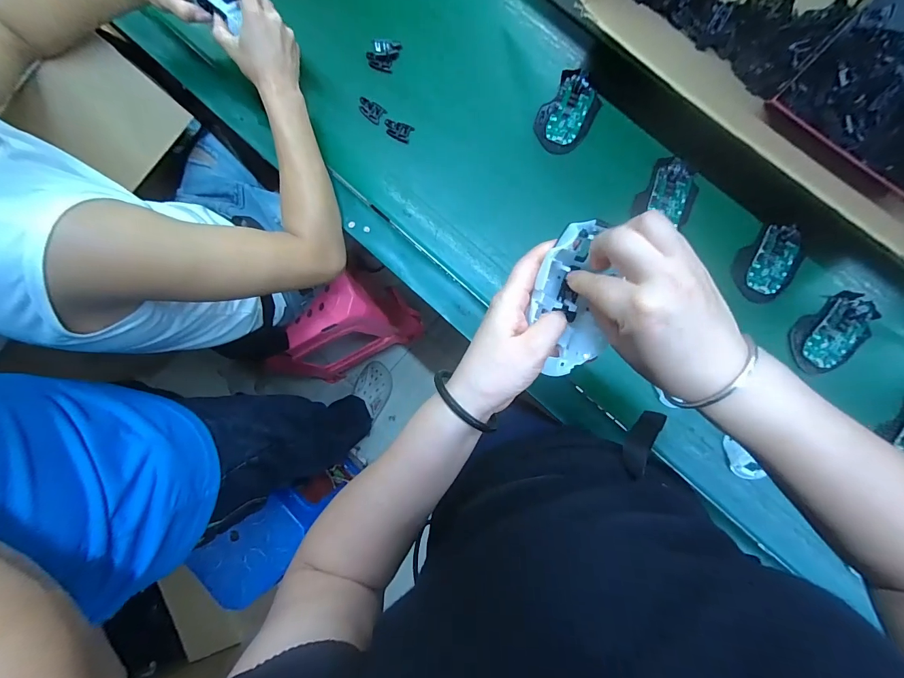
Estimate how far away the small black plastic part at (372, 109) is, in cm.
57.8
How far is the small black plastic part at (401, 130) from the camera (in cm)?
57.6
